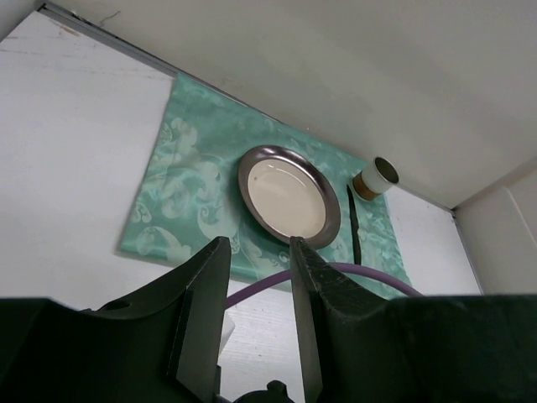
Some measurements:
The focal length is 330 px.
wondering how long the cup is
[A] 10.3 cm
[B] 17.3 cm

A

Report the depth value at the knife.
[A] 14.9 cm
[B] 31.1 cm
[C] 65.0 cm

C

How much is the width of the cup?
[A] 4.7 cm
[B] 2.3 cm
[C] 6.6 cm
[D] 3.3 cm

C

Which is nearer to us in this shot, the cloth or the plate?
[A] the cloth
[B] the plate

A

